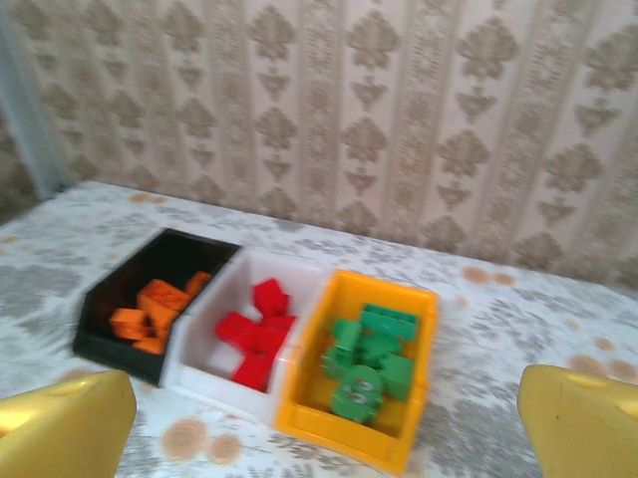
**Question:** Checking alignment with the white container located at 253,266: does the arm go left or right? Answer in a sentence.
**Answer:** In the photo, the white container located at 253,266 is found to the left of the gripper.

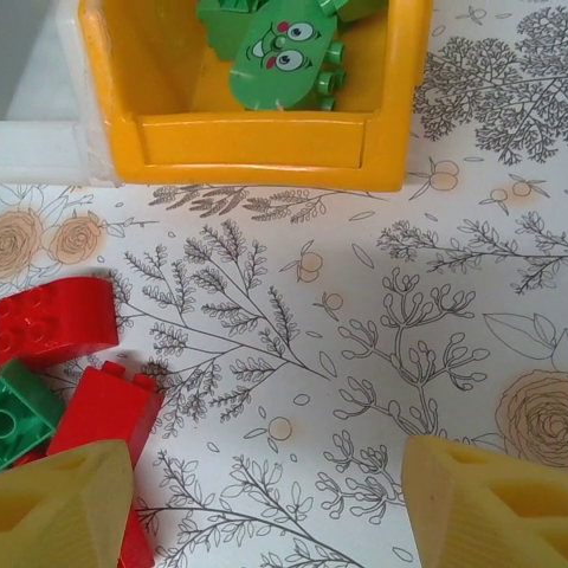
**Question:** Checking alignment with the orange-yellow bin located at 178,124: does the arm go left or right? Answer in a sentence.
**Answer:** In the photo, the orange-yellow bin located at 178,124 is found to the left of the gripper.

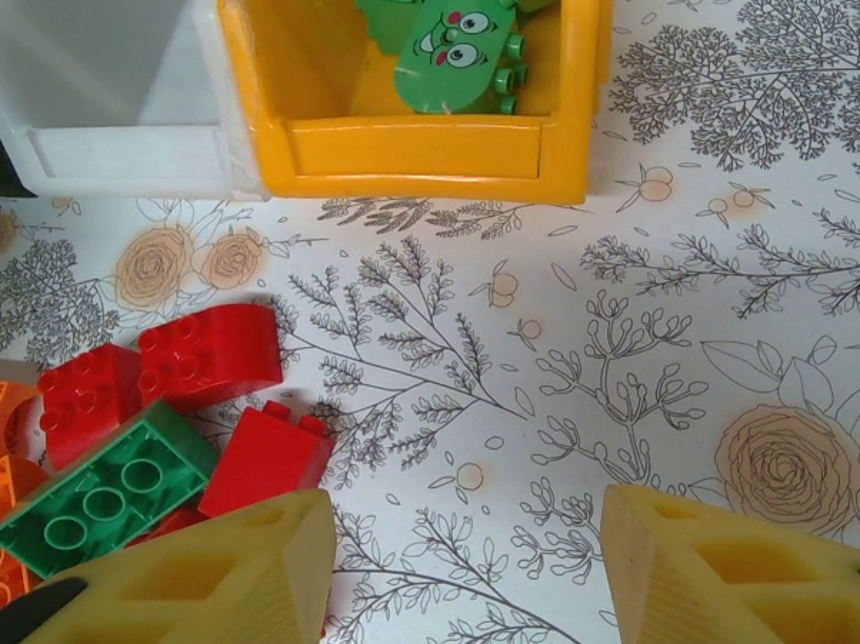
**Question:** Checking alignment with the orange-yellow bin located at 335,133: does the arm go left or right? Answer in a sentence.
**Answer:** In the photo, the orange-yellow bin located at 335,133 is found to the left of the gripper.

